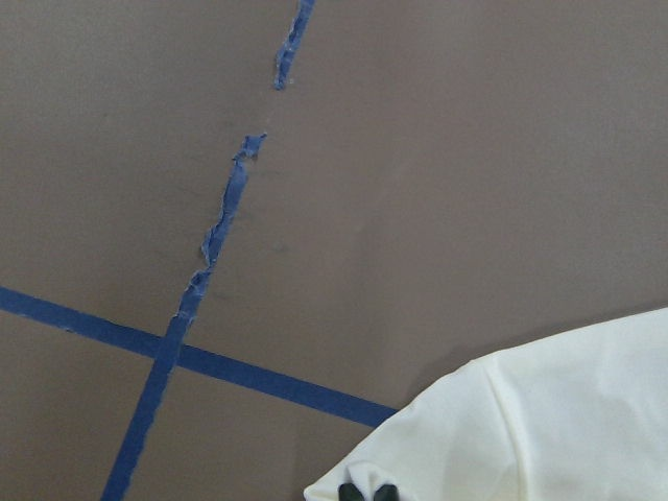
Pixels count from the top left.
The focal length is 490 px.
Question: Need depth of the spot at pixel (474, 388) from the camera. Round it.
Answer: 21 centimeters.

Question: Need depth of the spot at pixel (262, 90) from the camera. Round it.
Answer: 26 centimeters.

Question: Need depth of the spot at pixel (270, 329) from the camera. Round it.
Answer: 22 centimeters.

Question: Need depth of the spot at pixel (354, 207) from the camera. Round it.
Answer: 24 centimeters.

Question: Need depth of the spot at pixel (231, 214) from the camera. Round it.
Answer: 24 centimeters.

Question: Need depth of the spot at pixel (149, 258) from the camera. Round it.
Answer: 23 centimeters.

